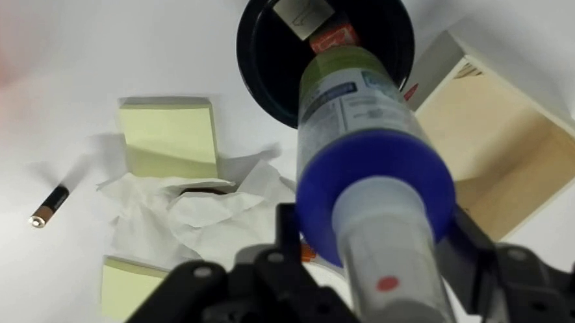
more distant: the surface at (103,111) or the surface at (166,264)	The surface at (166,264).
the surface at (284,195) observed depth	43.5cm.
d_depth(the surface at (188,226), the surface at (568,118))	6.8cm.
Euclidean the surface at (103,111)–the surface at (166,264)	17.6cm.
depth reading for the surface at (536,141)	40.2cm.
